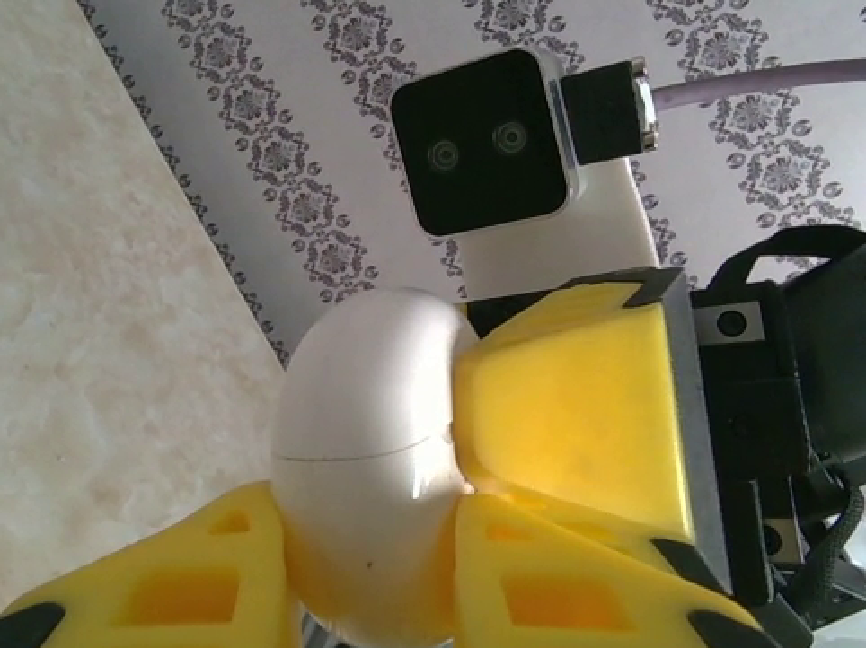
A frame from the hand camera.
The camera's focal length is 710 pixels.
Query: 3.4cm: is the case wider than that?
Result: nope
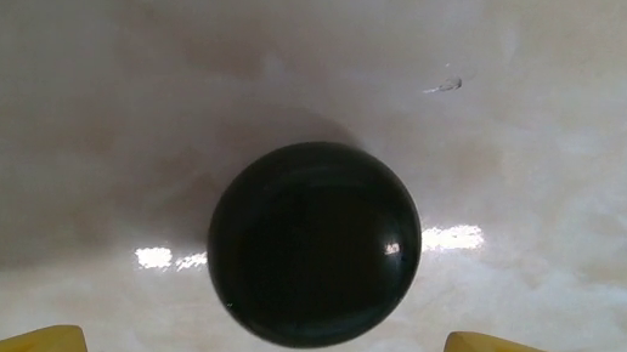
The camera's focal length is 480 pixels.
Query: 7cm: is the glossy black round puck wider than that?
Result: nope
